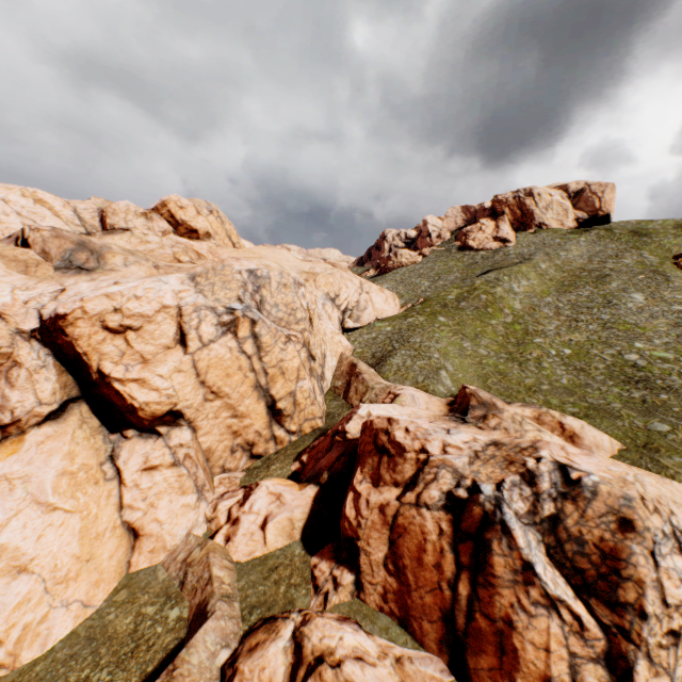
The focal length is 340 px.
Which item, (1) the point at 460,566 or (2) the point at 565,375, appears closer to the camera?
(1) the point at 460,566

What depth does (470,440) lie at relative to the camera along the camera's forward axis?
1797cm

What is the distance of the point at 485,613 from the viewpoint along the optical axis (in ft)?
41.1

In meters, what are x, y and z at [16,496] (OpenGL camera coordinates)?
(-15.73, -7.52, -16.53)

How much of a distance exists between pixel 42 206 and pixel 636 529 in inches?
2142

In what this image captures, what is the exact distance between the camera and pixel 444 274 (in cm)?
7438

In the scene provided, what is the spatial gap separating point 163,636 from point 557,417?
26.9 meters

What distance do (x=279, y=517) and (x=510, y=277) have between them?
5118cm

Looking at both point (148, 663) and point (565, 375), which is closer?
point (148, 663)

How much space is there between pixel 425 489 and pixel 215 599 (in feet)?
35.2

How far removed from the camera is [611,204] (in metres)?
77.8

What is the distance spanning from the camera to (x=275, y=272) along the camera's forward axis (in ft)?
95.8

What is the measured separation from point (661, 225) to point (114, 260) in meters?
96.8

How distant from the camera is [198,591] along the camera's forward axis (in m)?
16.3

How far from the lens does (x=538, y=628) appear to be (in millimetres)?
11586

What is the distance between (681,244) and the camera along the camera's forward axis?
62.6m

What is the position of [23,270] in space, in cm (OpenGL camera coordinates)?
(-2477, 554, -2664)

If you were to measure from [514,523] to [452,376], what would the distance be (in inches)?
868

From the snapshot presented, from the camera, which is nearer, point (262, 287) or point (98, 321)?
point (98, 321)

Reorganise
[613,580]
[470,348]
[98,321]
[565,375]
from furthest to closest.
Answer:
[470,348] > [565,375] > [98,321] > [613,580]

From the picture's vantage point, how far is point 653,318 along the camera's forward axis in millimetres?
42875

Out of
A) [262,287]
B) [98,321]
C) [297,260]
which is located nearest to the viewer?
[98,321]

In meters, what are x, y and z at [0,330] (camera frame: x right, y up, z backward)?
(-19.70, 0.59, -19.73)
